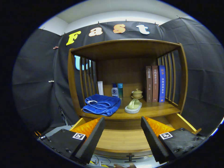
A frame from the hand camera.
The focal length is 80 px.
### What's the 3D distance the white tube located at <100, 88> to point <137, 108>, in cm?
34.9 centimeters

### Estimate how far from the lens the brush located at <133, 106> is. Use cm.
35.4 centimeters

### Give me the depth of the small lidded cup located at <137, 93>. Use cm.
51.6 centimeters

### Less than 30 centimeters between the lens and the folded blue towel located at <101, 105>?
Nope

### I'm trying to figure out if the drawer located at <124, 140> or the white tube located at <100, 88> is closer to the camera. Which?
The drawer

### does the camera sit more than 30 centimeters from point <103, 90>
Yep

